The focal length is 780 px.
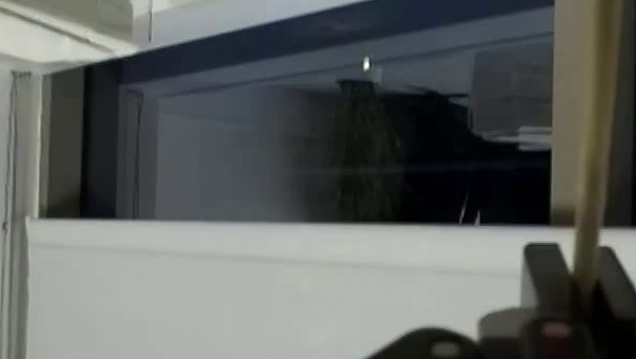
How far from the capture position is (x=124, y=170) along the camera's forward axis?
1.33m

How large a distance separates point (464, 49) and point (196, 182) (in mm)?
695

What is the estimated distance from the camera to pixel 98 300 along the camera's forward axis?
1.06 meters

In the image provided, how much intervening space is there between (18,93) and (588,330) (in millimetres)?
1227

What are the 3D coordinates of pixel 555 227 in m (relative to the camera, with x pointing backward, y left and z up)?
(-0.564, -0.177, -0.036)

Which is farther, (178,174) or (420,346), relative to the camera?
(178,174)

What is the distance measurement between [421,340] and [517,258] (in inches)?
18.80

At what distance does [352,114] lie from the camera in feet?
4.55

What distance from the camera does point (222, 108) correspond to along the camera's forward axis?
4.840ft

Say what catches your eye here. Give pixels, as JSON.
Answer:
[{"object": "wooden stirrer", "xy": [604, 38]}]

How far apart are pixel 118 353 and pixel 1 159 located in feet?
1.26

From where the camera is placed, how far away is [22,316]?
121.5cm

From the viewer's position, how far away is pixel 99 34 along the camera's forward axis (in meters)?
0.60

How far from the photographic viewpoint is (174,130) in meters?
1.43

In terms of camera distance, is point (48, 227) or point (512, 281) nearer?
point (512, 281)

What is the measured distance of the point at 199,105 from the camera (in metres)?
1.44

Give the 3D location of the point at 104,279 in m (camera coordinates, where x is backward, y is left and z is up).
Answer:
(-1.046, 0.270, -0.130)

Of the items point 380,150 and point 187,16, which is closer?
point 187,16
